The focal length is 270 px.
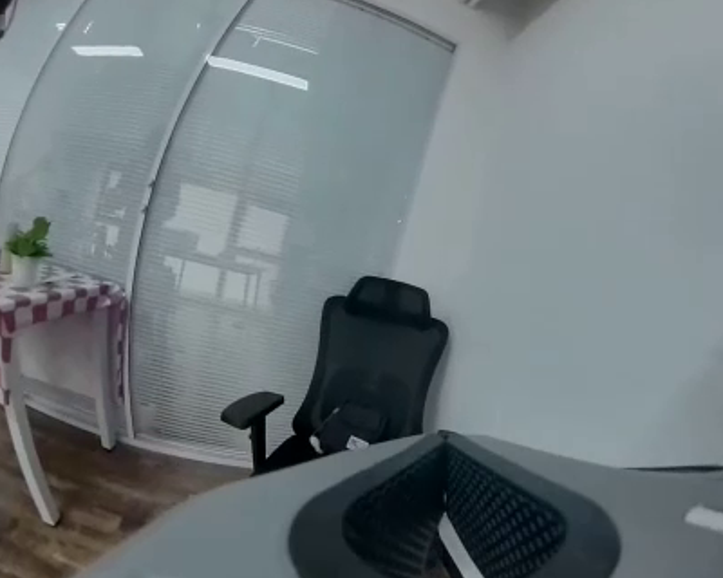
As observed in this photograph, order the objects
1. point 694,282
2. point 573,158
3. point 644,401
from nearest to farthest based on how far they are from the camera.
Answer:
point 694,282, point 644,401, point 573,158

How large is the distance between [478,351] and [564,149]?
28.91 inches

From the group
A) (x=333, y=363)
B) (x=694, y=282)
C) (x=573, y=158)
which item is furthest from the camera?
(x=333, y=363)

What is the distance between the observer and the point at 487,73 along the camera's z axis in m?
1.042

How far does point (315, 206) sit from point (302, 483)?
1168mm

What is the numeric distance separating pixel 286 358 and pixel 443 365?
665 millimetres

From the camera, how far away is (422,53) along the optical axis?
45.69 inches

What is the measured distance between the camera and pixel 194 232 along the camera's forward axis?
107.9 centimetres

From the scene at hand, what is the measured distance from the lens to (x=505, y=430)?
2.232 feet

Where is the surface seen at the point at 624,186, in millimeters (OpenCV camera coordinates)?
(629, -276, 453)

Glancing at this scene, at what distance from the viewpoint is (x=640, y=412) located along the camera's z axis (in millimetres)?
324

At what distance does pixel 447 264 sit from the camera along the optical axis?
1048mm

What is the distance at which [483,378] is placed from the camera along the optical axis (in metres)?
0.800

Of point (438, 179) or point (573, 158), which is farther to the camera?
point (438, 179)

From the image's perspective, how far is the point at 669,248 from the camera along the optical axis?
0.331 m

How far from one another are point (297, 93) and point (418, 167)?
0.637 metres

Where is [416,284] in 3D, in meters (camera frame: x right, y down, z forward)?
(0.232, -0.021, 1.153)

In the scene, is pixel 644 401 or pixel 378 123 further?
pixel 378 123

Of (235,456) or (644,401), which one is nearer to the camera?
(644,401)

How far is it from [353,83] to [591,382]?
1.467 m

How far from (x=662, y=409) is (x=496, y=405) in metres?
0.492

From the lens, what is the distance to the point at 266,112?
3.551ft

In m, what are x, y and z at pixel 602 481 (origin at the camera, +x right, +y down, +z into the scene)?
(0.064, 0.056, 0.046)
